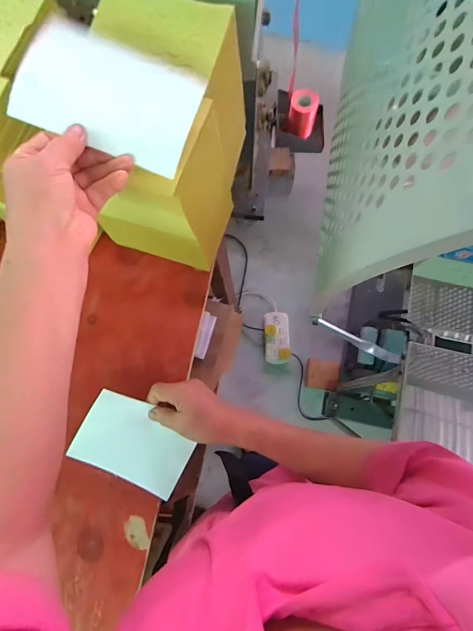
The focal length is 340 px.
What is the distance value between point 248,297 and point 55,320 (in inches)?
46.58

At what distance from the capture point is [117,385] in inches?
20.06

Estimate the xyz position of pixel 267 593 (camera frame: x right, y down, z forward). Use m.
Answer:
(0.020, 0.177, 0.218)

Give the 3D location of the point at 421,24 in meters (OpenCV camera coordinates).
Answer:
(0.158, -0.248, 0.292)

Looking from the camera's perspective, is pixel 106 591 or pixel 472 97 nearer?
pixel 472 97

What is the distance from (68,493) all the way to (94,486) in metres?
0.038

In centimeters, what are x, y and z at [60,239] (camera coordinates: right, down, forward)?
(-13.7, -5.9, 26.6)

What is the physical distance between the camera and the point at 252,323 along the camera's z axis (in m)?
1.398

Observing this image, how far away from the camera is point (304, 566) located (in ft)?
0.764

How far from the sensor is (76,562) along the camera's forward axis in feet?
1.515

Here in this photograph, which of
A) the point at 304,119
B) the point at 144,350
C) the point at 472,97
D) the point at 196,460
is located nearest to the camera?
the point at 472,97

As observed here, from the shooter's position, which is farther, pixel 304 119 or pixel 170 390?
pixel 304 119

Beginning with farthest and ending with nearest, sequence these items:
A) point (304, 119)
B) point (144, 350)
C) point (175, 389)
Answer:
point (304, 119), point (144, 350), point (175, 389)

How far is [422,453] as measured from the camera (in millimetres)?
377

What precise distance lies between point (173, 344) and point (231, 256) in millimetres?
1027

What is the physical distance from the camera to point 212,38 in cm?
38.4

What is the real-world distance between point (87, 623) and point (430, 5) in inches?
30.26

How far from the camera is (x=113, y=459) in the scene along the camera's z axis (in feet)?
1.506

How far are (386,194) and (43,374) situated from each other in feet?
1.017

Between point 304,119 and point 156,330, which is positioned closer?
point 156,330

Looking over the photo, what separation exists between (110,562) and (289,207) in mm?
1319

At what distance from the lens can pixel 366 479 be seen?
388 mm

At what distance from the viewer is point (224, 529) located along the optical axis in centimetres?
31.1
